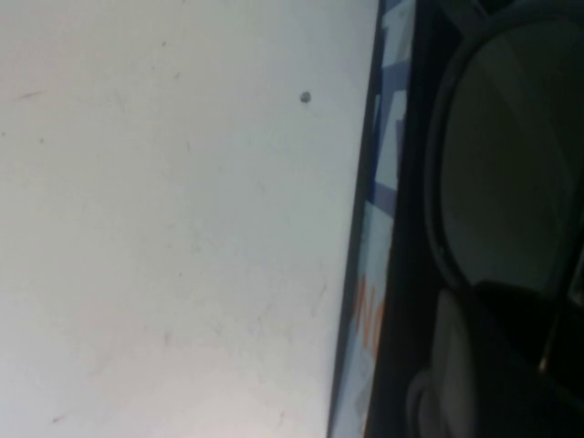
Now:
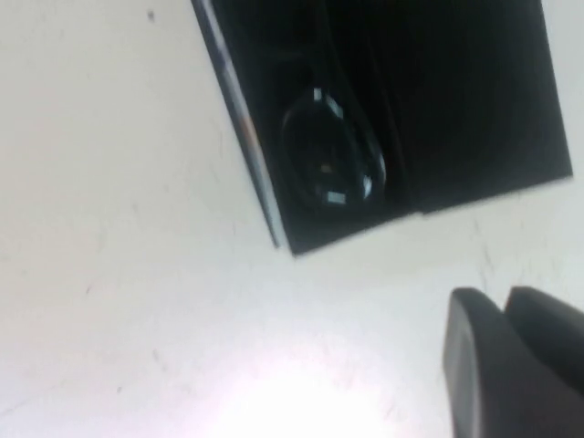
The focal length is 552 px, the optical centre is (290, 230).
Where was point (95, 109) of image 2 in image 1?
[170, 171]
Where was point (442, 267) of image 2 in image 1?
out of view
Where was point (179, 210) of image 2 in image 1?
[220, 341]
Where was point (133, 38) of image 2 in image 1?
[260, 101]
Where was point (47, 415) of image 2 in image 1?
out of view
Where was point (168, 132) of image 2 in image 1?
[251, 238]
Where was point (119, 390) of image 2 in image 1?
out of view
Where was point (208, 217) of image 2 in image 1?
[254, 365]
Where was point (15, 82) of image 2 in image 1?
[82, 97]
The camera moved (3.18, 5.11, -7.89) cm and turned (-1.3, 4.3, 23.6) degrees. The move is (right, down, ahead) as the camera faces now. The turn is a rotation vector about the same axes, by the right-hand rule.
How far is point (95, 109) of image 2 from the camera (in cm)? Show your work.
In image 1: (170, 171)
Lens distortion: small
Without the rotation = (170, 171) rotated by (1.3, -4.3, -23.6) degrees = (110, 220)
Disparity in y = 220 - 109 = 111 px
Pixels from centre = 220 - 230 = -10 px
Depth = (focal length * move down - pixels from centre * move ahead) / disparity = (552 * 5.11 - (-10) * (-7.89)) / 111 = (2820.72 - 78.9) / 111 = 2741.82 / 111 = 24.7 cm
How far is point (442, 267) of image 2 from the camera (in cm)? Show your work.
In image 1: out of view, so can't triangulate
Estimated depth: about 29.4 cm
